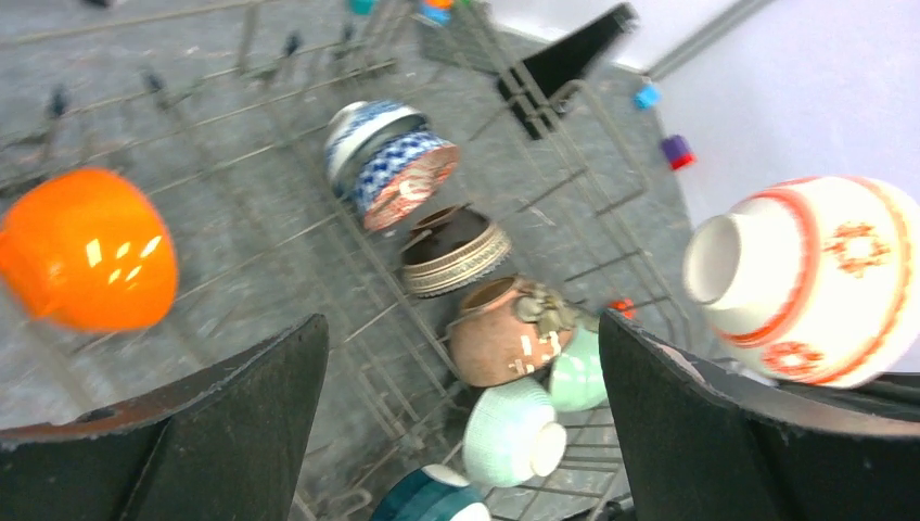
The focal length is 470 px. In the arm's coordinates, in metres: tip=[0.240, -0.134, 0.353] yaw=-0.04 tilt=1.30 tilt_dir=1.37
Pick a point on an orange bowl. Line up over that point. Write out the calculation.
Orange bowl: at (87, 250)
Spot straight below the gripper: (273, 403)
Error right in the picture ≈ -0.139 m
Error up in the picture ≈ 0.074 m
Picture right, in the arm's axes = (cos(yaw), sin(yaw)) = (cos(-0.04), sin(-0.04)) = (0.999, -0.040)
Picture up, in the arm's axes = (-sin(yaw), cos(yaw)) = (0.040, 0.999)
Move = error right × picture right + error up × picture up = -0.139 × (0.999, -0.040) + 0.074 × (0.040, 0.999) = (-0.136, 0.079) m
New position = tip + move = (0.240, -0.134) + (-0.136, 0.079) = (0.104, -0.055) m
Length of the move = √((-0.136)² + 0.079²) = 0.157 m
Already lined up (within 0.02 m)? 0.157 ≥ 0.02, so no
